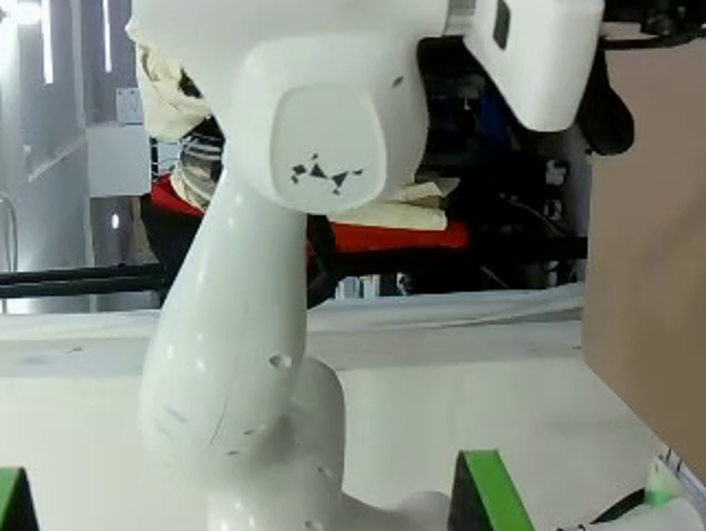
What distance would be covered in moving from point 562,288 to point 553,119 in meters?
2.231

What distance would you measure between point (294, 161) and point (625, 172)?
0.596 meters

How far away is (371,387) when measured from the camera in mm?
1908

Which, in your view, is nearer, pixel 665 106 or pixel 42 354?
pixel 665 106

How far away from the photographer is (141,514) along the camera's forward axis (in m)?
1.863

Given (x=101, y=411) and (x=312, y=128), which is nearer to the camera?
(x=312, y=128)

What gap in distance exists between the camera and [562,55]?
261mm

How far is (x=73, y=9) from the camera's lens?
529.3 centimetres

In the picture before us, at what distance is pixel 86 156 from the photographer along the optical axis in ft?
18.973

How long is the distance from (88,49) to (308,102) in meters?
5.911

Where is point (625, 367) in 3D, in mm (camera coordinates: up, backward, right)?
(-113, -853, 307)

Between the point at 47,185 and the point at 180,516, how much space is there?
3392mm

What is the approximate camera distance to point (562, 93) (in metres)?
0.277

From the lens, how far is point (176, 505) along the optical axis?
1.870 meters

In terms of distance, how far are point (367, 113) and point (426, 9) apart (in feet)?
0.161

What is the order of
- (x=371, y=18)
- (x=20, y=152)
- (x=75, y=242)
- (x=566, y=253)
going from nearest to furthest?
(x=371, y=18)
(x=566, y=253)
(x=20, y=152)
(x=75, y=242)

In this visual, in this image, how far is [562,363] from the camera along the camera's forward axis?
1.997 metres

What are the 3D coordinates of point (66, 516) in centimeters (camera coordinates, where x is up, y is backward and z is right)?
(-63.7, -183.5, -70.0)

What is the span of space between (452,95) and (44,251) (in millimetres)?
3521

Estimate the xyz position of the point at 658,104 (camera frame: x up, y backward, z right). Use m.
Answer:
(0.157, -0.751, 0.311)

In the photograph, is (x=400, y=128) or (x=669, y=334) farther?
(x=669, y=334)

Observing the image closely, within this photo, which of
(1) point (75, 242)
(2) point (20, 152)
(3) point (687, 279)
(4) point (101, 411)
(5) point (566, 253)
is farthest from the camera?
(1) point (75, 242)

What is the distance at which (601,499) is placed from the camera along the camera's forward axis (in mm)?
2100
